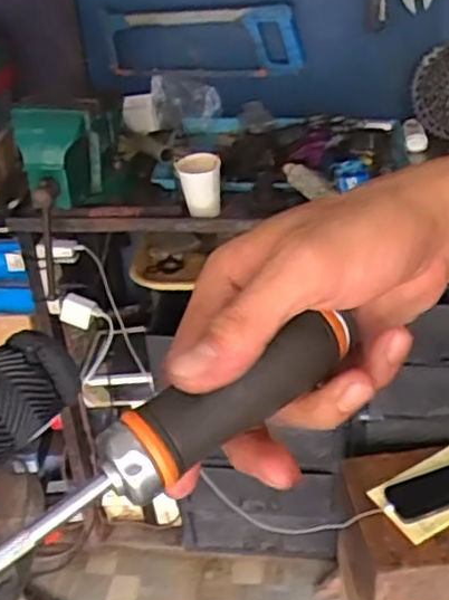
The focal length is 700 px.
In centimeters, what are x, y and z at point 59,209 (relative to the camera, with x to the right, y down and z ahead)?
(-25.9, -14.3, 111.4)

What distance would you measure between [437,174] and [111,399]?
1.27 m

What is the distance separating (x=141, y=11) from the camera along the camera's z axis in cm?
129.0

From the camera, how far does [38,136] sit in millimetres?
1076

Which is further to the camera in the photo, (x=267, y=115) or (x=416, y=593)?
(x=267, y=115)

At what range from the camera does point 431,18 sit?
1277mm

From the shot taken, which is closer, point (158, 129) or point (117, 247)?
point (158, 129)

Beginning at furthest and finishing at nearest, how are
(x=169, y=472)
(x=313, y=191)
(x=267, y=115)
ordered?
(x=267, y=115)
(x=313, y=191)
(x=169, y=472)

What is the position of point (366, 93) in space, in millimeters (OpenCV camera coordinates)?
(279, -405, 1348)

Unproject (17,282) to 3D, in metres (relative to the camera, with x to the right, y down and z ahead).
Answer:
(-0.423, -0.038, 1.462)

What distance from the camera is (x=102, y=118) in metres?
1.13

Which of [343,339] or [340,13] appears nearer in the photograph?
[343,339]

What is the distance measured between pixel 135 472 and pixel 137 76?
124.3cm

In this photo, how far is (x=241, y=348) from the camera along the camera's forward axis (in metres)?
0.25

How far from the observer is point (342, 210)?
0.891 feet

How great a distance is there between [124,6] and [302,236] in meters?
1.16

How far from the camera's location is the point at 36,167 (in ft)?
3.42

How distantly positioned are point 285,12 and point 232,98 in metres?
0.20

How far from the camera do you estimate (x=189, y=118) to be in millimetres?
1434

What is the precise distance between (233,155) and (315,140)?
156 mm

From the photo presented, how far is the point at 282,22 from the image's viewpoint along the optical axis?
1293 millimetres

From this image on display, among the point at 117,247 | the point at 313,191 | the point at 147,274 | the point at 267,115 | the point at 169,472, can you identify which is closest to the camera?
the point at 169,472

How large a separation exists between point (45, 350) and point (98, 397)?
1.26 meters
